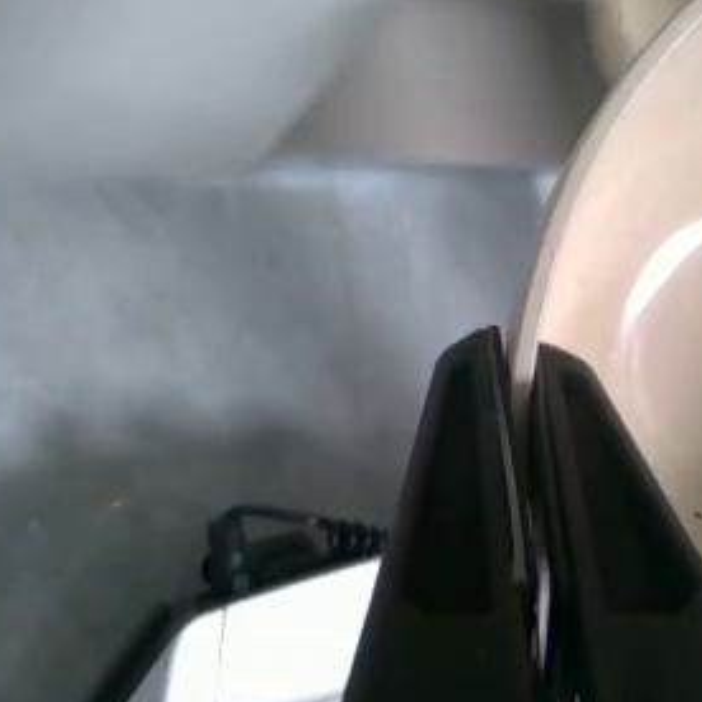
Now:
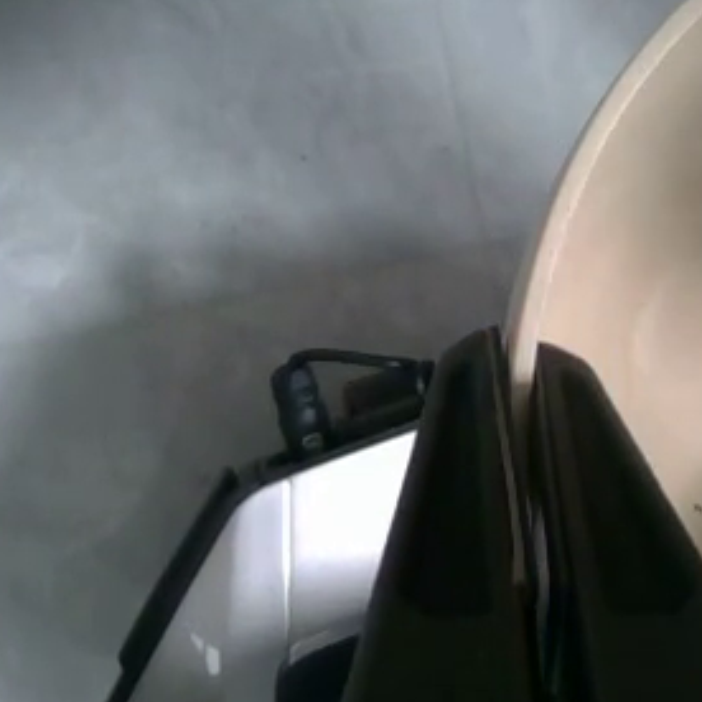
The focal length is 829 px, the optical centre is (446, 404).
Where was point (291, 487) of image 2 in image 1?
[224, 615]
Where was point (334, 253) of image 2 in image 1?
[238, 430]
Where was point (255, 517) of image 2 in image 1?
[191, 643]
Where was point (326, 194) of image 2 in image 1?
[237, 380]
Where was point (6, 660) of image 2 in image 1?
out of view
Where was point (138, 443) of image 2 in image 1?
[37, 590]
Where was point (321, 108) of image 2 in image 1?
[241, 311]
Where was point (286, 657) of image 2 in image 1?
out of view
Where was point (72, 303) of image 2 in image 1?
out of view
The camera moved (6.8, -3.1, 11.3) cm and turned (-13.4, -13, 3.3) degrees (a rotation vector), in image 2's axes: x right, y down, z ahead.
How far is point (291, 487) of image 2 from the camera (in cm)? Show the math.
Match in image 1: (224, 615)
Lens distortion: small
With the camera's turn undone = (224, 615) rotated by (13.4, 13, -3.3) degrees = (428, 419)
Parallax in x = 428 - 291 = 137 px
Pixels from centre = 428 - 446 = -18 px
Depth = (focal length * move right - pixels from centre * move ahead) / parallax = (829 * 6.8 - (-18) * 11.3) / 137 = (5637.2 - (-203.4)) / 137 = 5840.6 / 137 = 42.6 cm
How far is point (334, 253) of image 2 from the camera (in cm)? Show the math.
Match in image 1: (238, 430)
Lens distortion: small
With the camera's turn undone = (238, 430) rotated by (13.4, 13, -3.3) degrees = (425, 242)
Parallax in x = 425 - 334 = 91 px
Pixels from centre = 425 - 446 = -21 px
Depth = (focal length * move right - pixels from centre * move ahead) / parallax = (829 * 6.8 - (-21) * 11.3) / 91 = (5637.2 - (-237.3)) / 91 = 5874.5 / 91 = 64.6 cm
